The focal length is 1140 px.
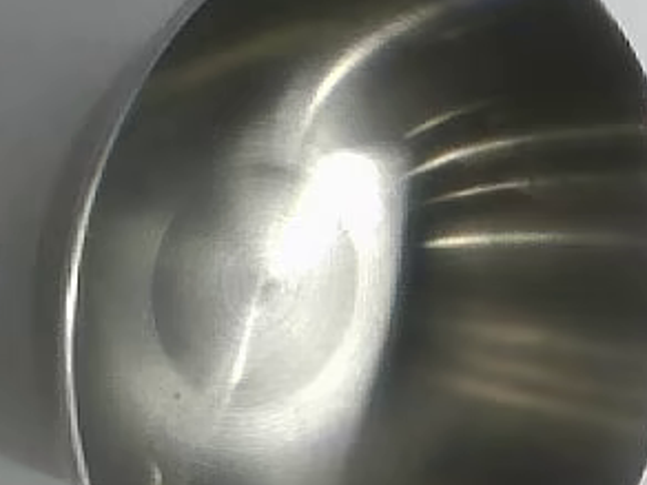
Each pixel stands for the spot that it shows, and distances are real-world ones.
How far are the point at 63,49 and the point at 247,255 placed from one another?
0.084 meters

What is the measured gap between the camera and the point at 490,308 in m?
0.367

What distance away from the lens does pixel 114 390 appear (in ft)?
1.131

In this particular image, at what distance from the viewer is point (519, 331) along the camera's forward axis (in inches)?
14.25

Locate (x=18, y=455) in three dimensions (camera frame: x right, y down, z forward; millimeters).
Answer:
(-89, 63, 340)

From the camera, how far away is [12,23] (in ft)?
1.100

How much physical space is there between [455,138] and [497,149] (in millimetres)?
14

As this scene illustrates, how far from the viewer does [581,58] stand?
31.6cm

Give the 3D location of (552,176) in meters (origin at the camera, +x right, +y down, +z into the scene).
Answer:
(0.070, -0.020, 0.346)

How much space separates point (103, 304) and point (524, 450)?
137 mm

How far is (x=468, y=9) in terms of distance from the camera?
0.316 meters

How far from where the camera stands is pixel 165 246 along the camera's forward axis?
1.176 ft

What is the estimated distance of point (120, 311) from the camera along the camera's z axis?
0.352 meters

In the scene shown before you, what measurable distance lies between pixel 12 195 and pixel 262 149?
7.7cm

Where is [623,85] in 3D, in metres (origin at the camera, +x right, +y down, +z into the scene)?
(0.084, -0.044, 0.317)

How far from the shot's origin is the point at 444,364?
1.224ft

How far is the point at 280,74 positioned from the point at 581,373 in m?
0.130
